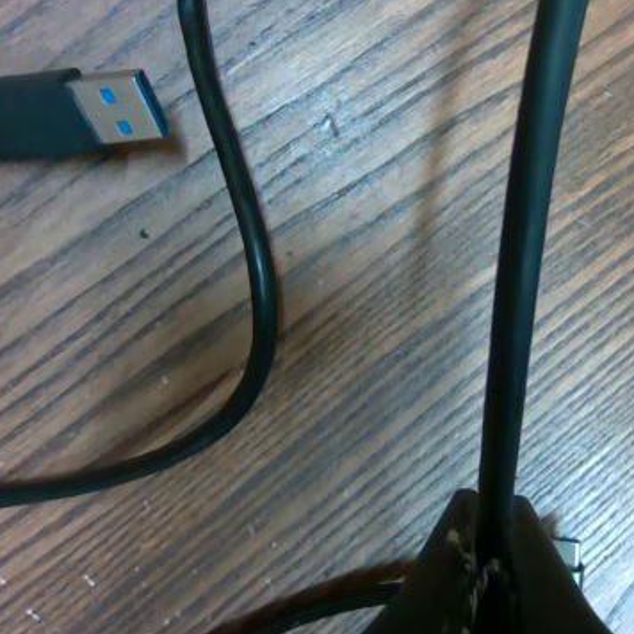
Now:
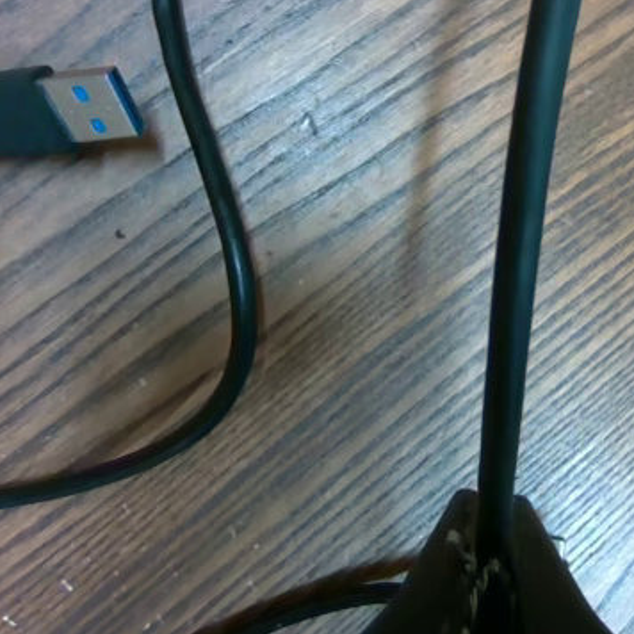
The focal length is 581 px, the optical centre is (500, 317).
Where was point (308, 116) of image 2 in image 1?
[329, 118]
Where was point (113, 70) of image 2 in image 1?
[139, 72]
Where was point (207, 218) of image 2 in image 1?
[229, 218]
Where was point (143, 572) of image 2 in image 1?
[163, 568]
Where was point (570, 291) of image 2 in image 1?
[588, 293]
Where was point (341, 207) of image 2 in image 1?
[360, 208]
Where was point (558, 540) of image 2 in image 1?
[572, 542]
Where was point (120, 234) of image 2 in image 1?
[144, 234]
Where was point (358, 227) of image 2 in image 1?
[378, 228]
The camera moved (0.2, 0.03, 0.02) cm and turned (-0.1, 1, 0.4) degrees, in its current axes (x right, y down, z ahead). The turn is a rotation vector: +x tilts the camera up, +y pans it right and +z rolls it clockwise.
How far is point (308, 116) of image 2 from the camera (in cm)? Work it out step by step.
Match in image 1: (329, 118)
Lens distortion: small
Without the rotation = (329, 118) rotated by (0.1, -1, -0.4) degrees = (316, 117)
Shift in x = 316 - 308 = 8 px, too small to triangulate
Estimated depth ~ 13.3 cm
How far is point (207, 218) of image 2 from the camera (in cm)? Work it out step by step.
Match in image 1: (229, 218)
Lens distortion: small
Without the rotation = (229, 218) rotated by (0.1, -1, -0.4) degrees = (216, 218)
Shift in x = 216 - 207 = 9 px, too small to triangulate
Estimated depth ~ 12.9 cm
